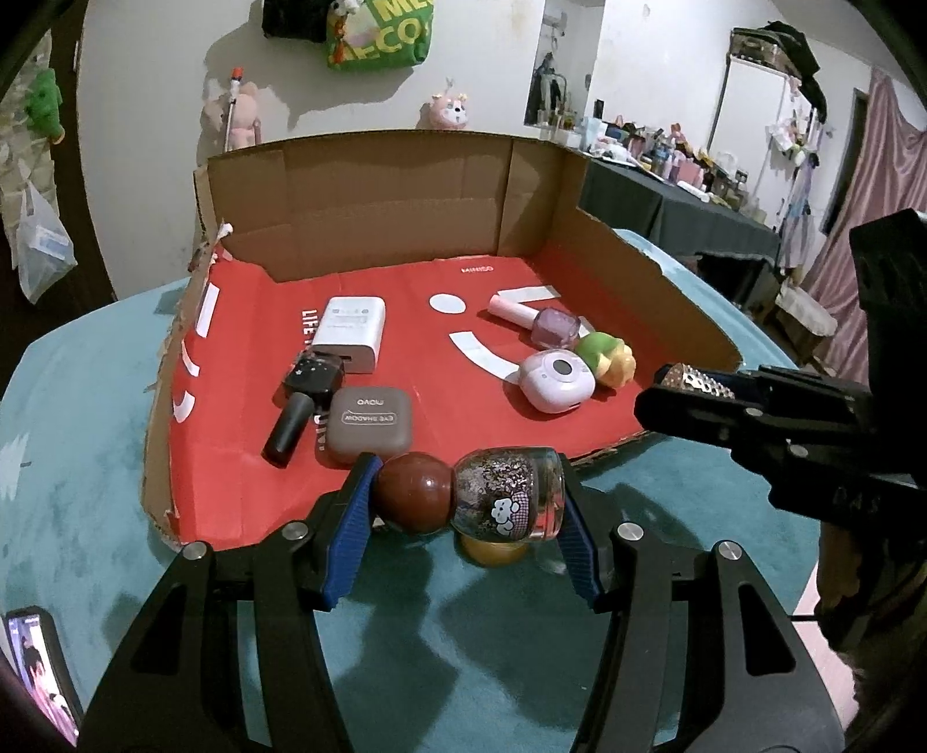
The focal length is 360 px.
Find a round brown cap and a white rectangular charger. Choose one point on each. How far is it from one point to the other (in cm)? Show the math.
Round brown cap: pixel (413, 493), depth ≈ 9.4 cm
White rectangular charger: pixel (351, 333), depth ≈ 22.7 cm
Difference in the image plane ≈ 8.3 cm
Depth difference = 22.7 - 9.4 = 13.3 cm
Straight-line distance = √(difference in the image plane² + depth difference²) = √(8.3² + 13.3²) = 15.7 cm
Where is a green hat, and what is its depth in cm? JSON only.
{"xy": [606, 359], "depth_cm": 23.6}
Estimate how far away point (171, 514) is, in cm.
9.7
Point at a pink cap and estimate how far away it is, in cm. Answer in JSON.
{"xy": [512, 309], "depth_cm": 28.9}
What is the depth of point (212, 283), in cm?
22.5
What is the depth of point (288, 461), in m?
0.178
